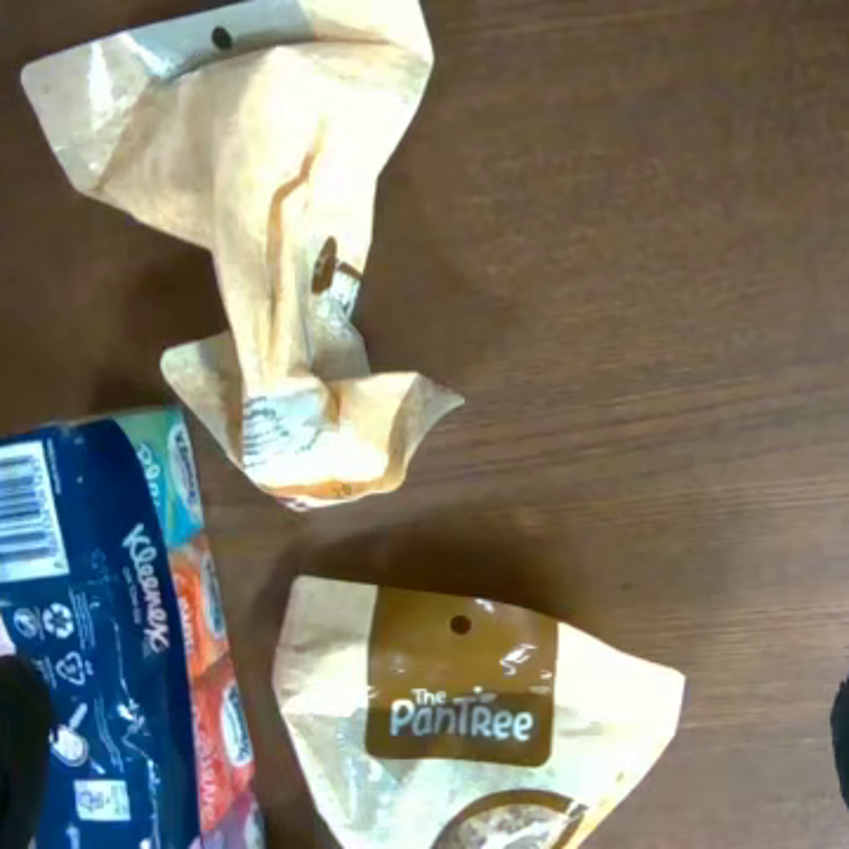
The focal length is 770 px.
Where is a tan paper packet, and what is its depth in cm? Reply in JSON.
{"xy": [482, 727], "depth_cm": 27.8}
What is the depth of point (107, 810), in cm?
26.3
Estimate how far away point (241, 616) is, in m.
0.33
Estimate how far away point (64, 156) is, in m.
0.29
